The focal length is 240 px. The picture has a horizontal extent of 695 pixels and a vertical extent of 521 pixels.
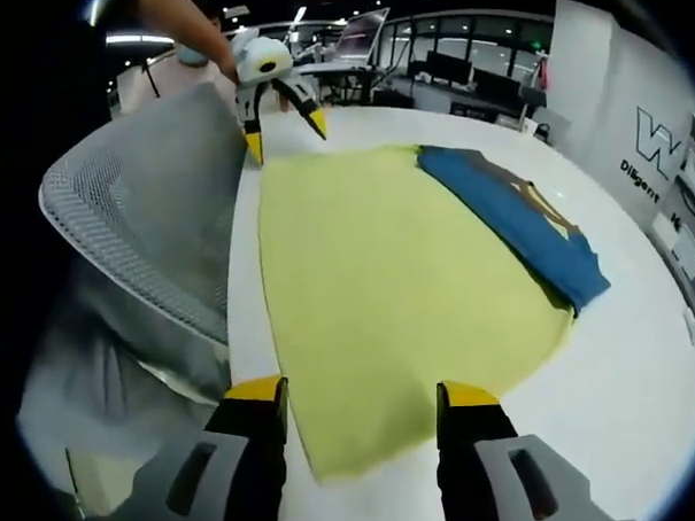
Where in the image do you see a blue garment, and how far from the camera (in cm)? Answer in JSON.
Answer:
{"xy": [517, 219], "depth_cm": 24.8}

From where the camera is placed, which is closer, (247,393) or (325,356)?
(247,393)

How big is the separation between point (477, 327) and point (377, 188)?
187mm

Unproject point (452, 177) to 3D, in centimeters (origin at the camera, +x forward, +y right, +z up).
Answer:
(30.2, 14.3, 11.7)

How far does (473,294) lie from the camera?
17.4 cm

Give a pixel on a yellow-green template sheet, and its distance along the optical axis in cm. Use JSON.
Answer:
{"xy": [390, 294], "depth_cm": 17.2}

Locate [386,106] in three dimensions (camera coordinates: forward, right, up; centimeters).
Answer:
(232.6, 41.8, 175.1)

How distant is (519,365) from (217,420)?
0.605ft

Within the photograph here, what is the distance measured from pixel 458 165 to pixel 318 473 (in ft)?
1.303

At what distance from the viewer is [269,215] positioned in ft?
0.764

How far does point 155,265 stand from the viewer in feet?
0.376

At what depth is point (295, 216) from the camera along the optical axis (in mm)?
231

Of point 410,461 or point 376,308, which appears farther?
point 376,308

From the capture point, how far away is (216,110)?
12.92 inches

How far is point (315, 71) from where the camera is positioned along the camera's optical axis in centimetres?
57.5

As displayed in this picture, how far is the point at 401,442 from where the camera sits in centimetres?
10.3

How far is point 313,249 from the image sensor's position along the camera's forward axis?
0.201 meters

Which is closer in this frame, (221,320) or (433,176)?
(221,320)

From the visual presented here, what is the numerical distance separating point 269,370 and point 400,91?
9.773ft
